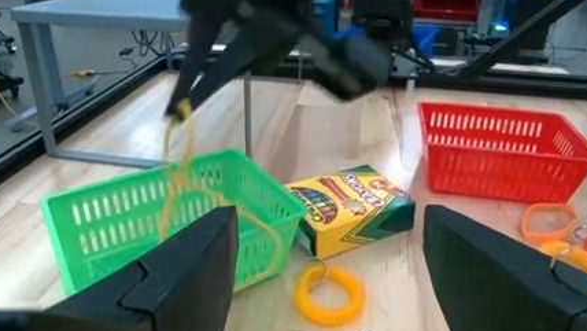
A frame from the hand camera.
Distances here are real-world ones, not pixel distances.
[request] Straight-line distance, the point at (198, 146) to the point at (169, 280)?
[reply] About 45.6 cm.
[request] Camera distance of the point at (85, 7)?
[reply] About 42.4 cm.
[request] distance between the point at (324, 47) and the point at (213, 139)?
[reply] About 29.3 cm.
